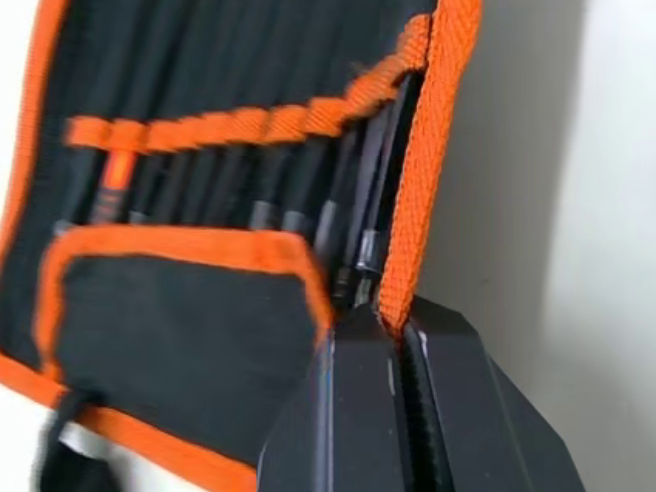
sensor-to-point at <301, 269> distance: 5.0 inches
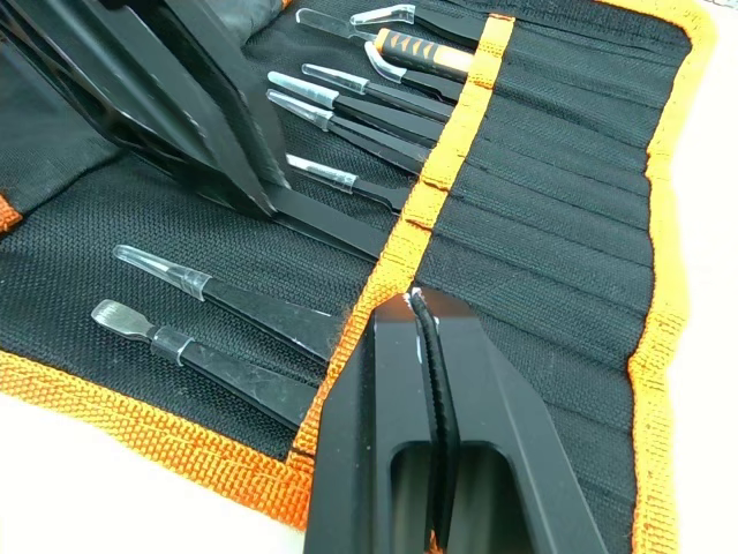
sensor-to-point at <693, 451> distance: 3.7 inches
